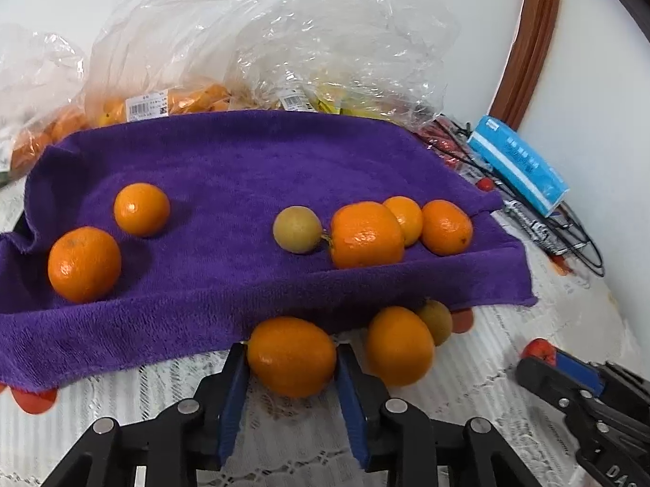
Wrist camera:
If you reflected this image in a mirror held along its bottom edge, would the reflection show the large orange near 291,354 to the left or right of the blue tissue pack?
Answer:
Left.
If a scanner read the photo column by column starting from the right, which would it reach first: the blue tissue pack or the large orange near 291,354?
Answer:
The blue tissue pack.
